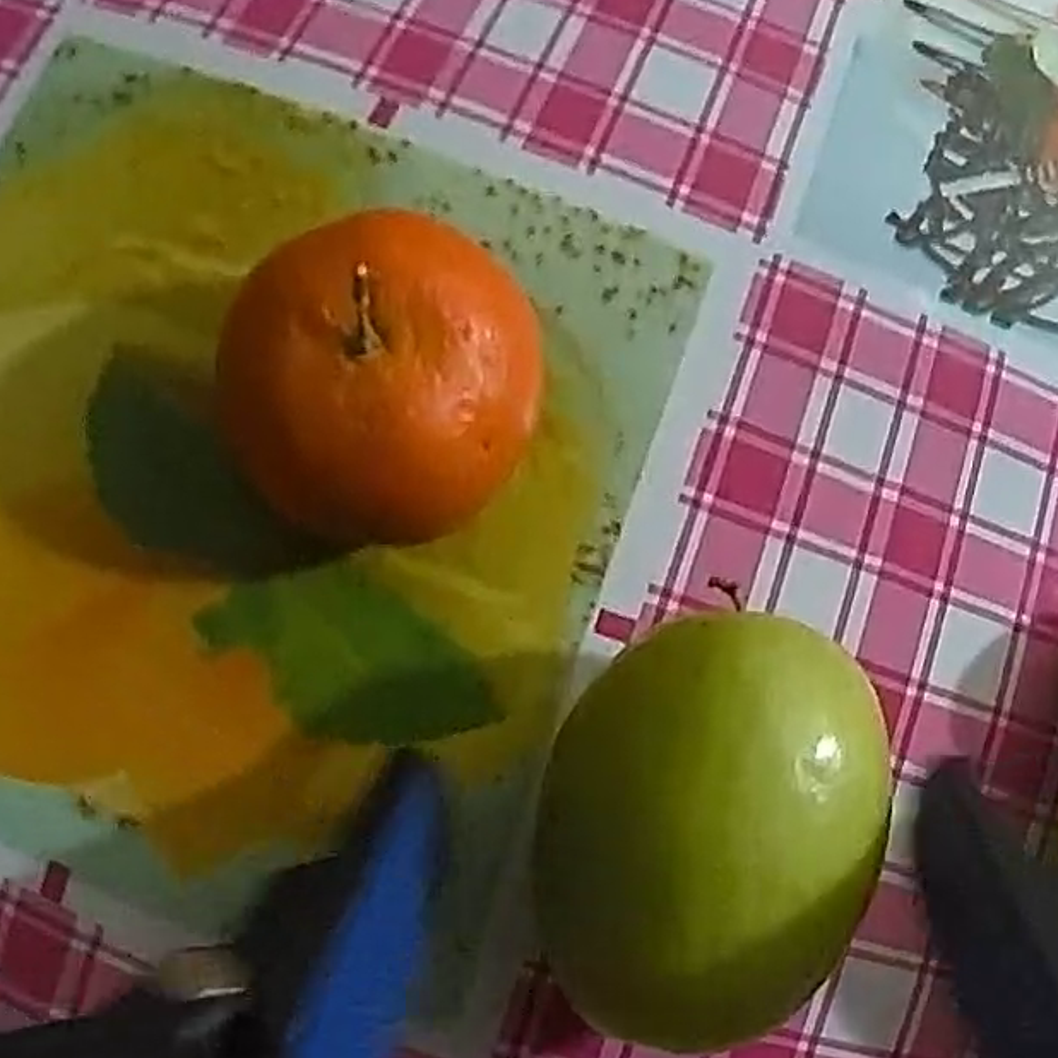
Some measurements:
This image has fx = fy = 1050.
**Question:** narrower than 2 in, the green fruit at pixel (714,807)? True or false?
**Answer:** True

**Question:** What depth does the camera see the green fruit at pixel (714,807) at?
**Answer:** 3.9 in

